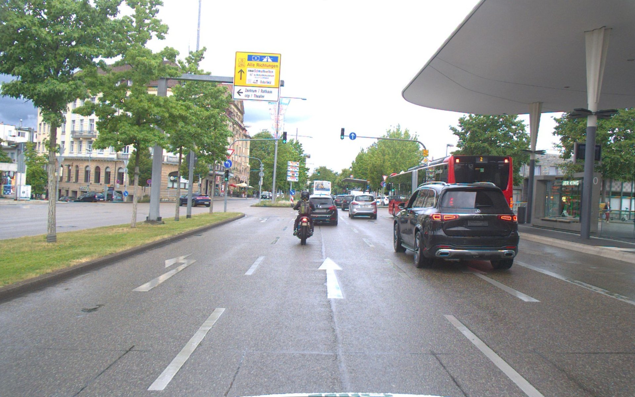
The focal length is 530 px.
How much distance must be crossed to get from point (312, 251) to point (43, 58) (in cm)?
808

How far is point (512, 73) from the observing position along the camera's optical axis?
1007 inches

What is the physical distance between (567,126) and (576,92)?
22142 mm

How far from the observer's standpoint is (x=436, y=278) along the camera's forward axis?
10.2 m

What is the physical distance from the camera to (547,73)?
25.0 metres

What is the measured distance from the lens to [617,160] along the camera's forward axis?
146 ft

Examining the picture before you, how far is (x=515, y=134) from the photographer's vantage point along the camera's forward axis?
2176 inches

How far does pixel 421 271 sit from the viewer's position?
11243 millimetres

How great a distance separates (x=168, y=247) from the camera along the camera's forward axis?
48.9ft

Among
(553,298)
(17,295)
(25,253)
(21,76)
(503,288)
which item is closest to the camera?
(17,295)

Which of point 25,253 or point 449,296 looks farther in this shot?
point 25,253

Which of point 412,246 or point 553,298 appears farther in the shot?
point 412,246

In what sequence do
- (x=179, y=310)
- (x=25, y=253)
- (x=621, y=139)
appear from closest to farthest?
(x=179, y=310)
(x=25, y=253)
(x=621, y=139)

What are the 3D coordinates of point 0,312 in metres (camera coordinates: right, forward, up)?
(-4.05, 6.70, -1.41)

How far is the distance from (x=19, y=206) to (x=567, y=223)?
130 feet

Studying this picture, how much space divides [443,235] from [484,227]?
0.83 meters

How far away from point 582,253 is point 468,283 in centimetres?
758

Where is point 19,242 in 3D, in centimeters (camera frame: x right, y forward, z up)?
(-852, 1502, -125)

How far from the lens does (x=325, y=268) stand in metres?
11.2

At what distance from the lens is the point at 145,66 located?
17.4m

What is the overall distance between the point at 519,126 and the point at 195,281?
51.1 m

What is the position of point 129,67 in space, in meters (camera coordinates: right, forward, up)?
(-7.08, 19.54, 4.46)
